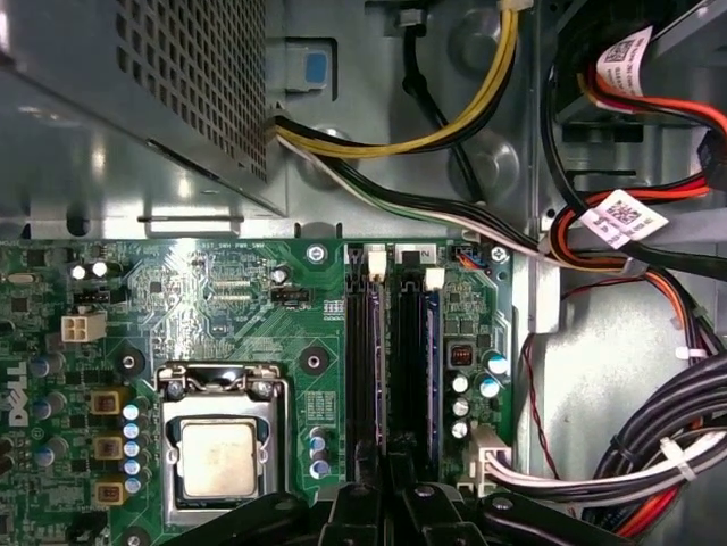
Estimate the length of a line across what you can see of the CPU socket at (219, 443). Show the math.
Real span ≈ 5.1 cm
Edge pixels: (160, 445), (289, 442)
Apparent span = sqrt((289 - 160)^2 + (445 - 442)^2) = 129 px
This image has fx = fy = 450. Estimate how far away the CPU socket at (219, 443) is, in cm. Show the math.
Distance from the camera = focal length * real span / apparent span = 450 * 5.1 / 129 = 17.8 cm
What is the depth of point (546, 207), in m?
0.19
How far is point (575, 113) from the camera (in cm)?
17.1
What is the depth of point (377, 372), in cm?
16.0
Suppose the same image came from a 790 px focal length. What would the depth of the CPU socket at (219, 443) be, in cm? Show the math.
Distance from the camera = focal length * real span / apparent span = 790 * 5.1 / 129 = 31.2 cm
